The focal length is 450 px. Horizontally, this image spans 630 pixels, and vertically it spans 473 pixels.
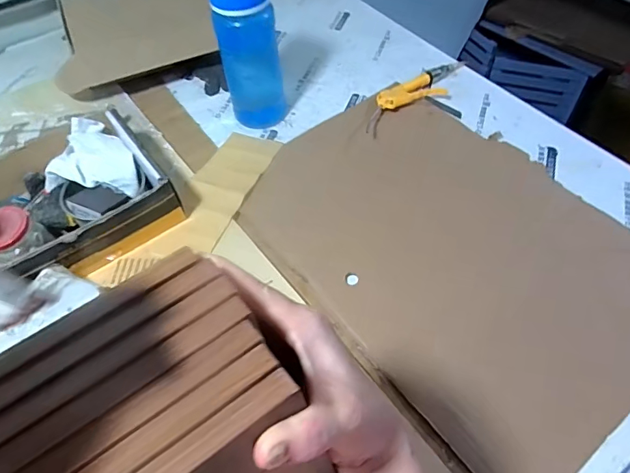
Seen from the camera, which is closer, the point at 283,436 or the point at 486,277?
the point at 283,436

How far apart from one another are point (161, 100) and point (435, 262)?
2.140ft

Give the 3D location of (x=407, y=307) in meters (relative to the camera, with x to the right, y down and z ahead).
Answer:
(0.126, 0.097, 0.619)

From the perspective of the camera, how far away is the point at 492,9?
1.663m

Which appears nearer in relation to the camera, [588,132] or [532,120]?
[532,120]

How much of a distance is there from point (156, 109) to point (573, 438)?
894 mm

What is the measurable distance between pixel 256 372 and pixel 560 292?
56.5 cm

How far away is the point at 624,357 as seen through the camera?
0.576 metres

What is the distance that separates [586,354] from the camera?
0.580 m

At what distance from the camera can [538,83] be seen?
1.497 meters

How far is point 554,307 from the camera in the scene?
61.9cm

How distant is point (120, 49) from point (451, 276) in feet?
2.666

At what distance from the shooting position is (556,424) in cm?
53.6

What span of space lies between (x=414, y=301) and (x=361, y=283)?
8.0 cm

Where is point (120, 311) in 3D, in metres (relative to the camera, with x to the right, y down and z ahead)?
(-0.103, 0.039, 0.238)

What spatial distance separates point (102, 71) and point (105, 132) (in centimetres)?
26.4

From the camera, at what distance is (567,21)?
153.6 centimetres

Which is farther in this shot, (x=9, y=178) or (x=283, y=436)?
(x=9, y=178)

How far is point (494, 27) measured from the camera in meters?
1.572

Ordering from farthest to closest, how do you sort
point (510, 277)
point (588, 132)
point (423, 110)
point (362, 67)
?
point (588, 132) → point (362, 67) → point (423, 110) → point (510, 277)

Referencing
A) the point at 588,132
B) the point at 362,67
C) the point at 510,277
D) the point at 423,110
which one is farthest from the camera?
the point at 588,132

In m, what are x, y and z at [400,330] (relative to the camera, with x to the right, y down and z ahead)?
(0.113, 0.124, 0.596)

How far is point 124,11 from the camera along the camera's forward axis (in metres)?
0.931
